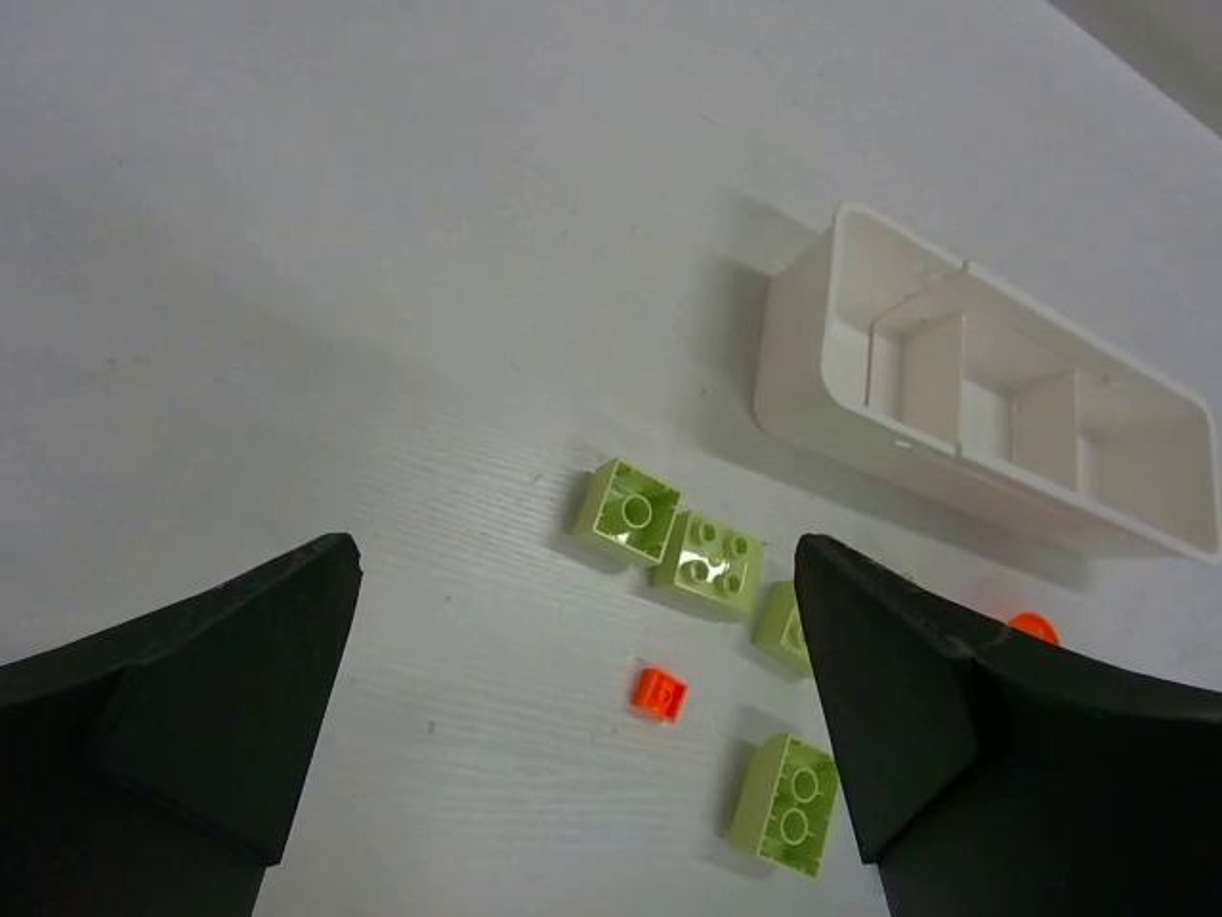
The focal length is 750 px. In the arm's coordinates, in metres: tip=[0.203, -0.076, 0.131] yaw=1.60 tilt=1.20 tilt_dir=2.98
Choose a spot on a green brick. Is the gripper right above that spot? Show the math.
Green brick: at (625, 520)
Spot straight below the gripper: (441, 604)
Offset right in the image ≈ 0.063 m
Offset up in the image ≈ 0.031 m
Image right, in the arm's axes = (cos(yaw), sin(yaw)) = (cos(1.60), sin(1.60)) = (-0.029, 1.000)
Image up, in the arm's axes = (-sin(yaw), cos(yaw)) = (-1.000, -0.029)
Move = offset right × image right + offset up × image up = 0.063 × (-0.029, 1.000) + 0.031 × (-1.000, -0.029) = (-0.033, 0.062) m
New position = tip + move = (0.203, -0.076) + (-0.033, 0.062) = (0.170, -0.014) m
Distance to move = √((-0.033)² + 0.062²) = 0.070 m
Lined up (within 0.02 m)? 0.070 ≥ 0.02, so no
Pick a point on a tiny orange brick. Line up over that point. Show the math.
Tiny orange brick: at (659, 692)
Spot straight below the gripper: (441, 604)
Offset right in the image ≈ 0.085 m
Offset up in the image ≈ -0.031 m
Image right, in the arm's axes = (cos(yaw), sin(yaw)) = (cos(1.60), sin(1.60)) = (-0.029, 1.000)
Image up, in the arm's axes = (-sin(yaw), cos(yaw)) = (-1.000, -0.029)
Move = offset right × image right + offset up × image up = 0.085 × (-0.029, 1.000) + (-0.031) × (-1.000, -0.029) = (0.029, 0.086) m
New position = tip + move = (0.203, -0.076) + (0.029, 0.086) = (0.232, 0.010) m
Distance to move = √(0.029² + 0.086²) = 0.091 m
Lined up before moving (within 0.02 m)? 0.091 ≥ 0.02, so no
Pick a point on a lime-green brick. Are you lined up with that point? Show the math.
Lime-green brick: at (783, 816)
Spot straight below the gripper: (441, 604)
Offset right in the image ≈ 0.133 m
Offset up in the image ≈ -0.079 m
Image right, in the arm's axes = (cos(yaw), sin(yaw)) = (cos(1.60), sin(1.60)) = (-0.029, 1.000)
Image up, in the arm's axes = (-sin(yaw), cos(yaw)) = (-1.000, -0.029)
Move = offset right × image right + offset up × image up = 0.133 × (-0.029, 1.000) + (-0.079) × (-1.000, -0.029) = (0.075, 0.135) m
New position = tip + move = (0.203, -0.076) + (0.075, 0.135) = (0.278, 0.059) m
Distance to move = √(0.075² + 0.135²) = 0.154 m
Lined up (within 0.02 m)? 0.154 ≥ 0.02, so no
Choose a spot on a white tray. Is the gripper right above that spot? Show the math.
White tray: at (909, 367)
Spot straight below the gripper: (441, 604)
Offset right in the image ≈ 0.237 m
Offset up in the image ≈ 0.128 m
Image right, in the arm's axes = (cos(yaw), sin(yaw)) = (cos(1.60), sin(1.60)) = (-0.029, 1.000)
Image up, in the arm's axes = (-sin(yaw), cos(yaw)) = (-1.000, -0.029)
Move = offset right × image right + offset up × image up = 0.237 × (-0.029, 1.000) + 0.128 × (-1.000, -0.029) = (-0.135, 0.233) m
New position = tip + move = (0.203, -0.076) + (-0.135, 0.233) = (0.068, 0.157) m
Distance to move = √((-0.135)² + 0.233²) = 0.269 m
Lined up (within 0.02 m)? 0.269 ≥ 0.02, so no
